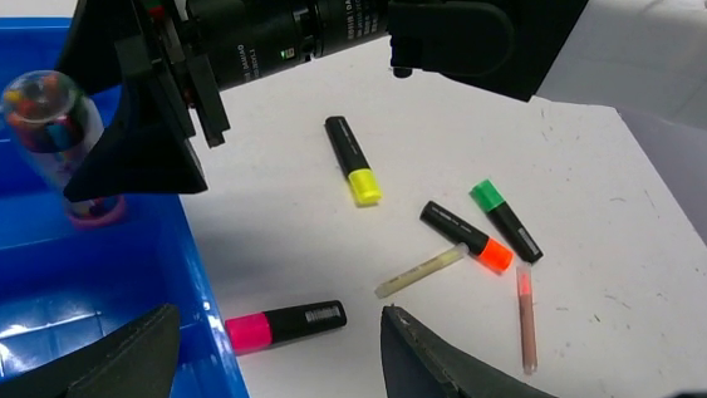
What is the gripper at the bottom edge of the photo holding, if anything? Nothing, its fingers are open.
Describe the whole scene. Black highlighters with coloured ends and a couple of thin sticks are scattered on a worn white table. On the left is a blue plastic bin with a clear container of colourful items in or above it. A black and white robot arm with a black gripper reaches in from the top, and more dark gripper fingers show at the bottom edge.
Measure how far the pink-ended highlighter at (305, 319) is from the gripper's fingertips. 26.1 centimetres
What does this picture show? It shows a robot workspace with highlighters on a white table, a blue bin to the left and a robot arm reaching in from above.
